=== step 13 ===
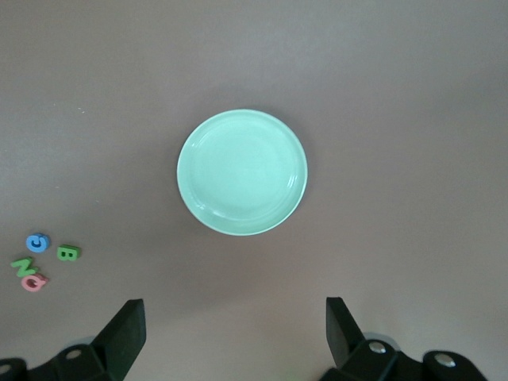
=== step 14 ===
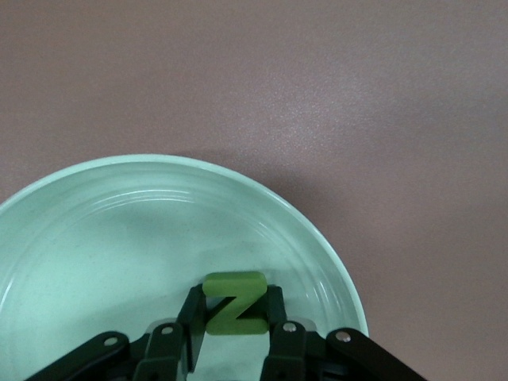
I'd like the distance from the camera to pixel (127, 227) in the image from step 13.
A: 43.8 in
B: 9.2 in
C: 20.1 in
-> C: 20.1 in
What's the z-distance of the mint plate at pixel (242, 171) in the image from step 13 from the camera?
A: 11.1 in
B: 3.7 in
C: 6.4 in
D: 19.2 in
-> D: 19.2 in
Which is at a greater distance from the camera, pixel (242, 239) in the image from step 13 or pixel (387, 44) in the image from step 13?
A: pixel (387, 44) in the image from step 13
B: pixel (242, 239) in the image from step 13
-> B: pixel (242, 239) in the image from step 13
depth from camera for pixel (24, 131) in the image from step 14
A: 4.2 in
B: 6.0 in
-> B: 6.0 in
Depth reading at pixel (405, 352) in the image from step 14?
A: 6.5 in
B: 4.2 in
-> A: 6.5 in
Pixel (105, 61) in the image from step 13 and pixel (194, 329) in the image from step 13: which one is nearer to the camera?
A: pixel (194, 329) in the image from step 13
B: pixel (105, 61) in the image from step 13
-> B: pixel (105, 61) in the image from step 13
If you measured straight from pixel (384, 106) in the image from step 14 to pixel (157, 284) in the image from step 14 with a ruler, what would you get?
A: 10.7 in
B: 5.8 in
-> B: 5.8 in
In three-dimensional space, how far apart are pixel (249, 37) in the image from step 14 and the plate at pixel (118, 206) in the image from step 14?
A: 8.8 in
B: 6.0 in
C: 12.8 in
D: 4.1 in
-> D: 4.1 in
